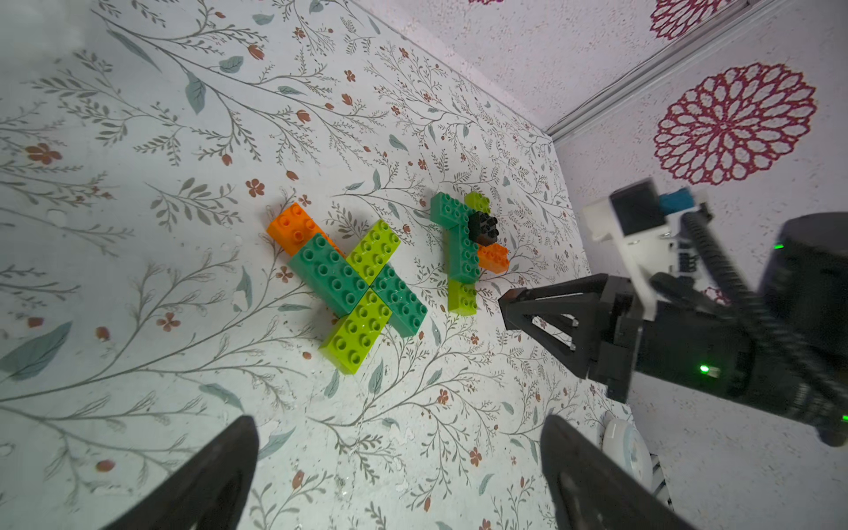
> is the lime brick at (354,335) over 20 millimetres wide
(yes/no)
Yes
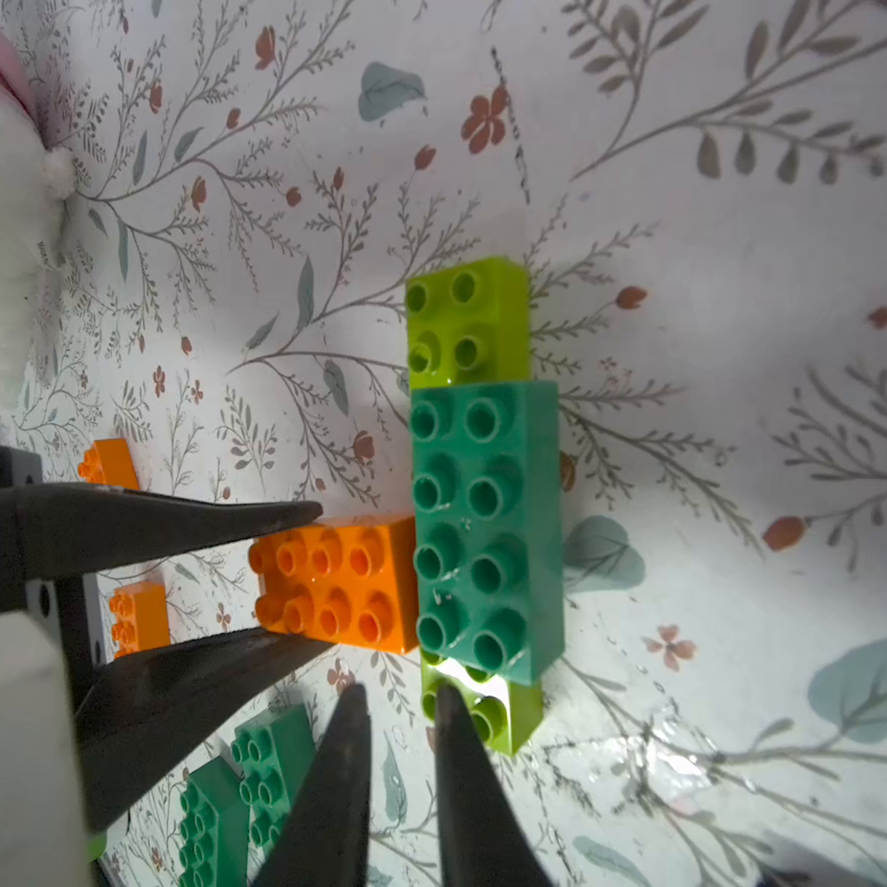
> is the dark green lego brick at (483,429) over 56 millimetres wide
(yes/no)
No
